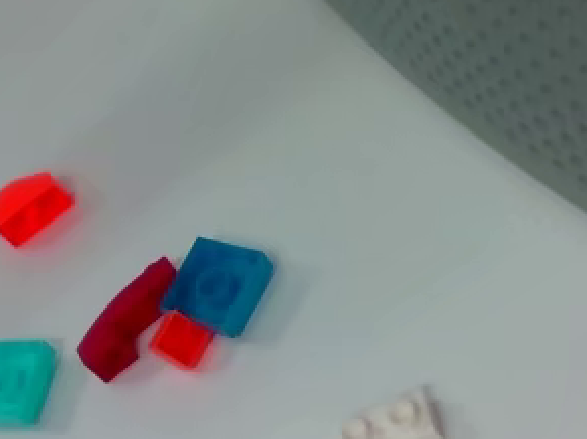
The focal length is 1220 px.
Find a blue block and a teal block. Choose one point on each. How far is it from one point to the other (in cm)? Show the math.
Blue block: at (219, 284), depth: about 44.2 cm
Teal block: at (9, 381), depth: about 46.4 cm
Offset in the image plane: about 8.9 cm
Depth offset = 46.4 - 44.2 = 2.2 cm
Total distance = sqrt(offset in the image plane^2 + depth offset^2) = sqrt(8.9^2 + 2.2^2) = 9.2 cm
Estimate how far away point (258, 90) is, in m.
0.503
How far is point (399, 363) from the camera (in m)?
0.400
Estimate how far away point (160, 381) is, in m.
0.444
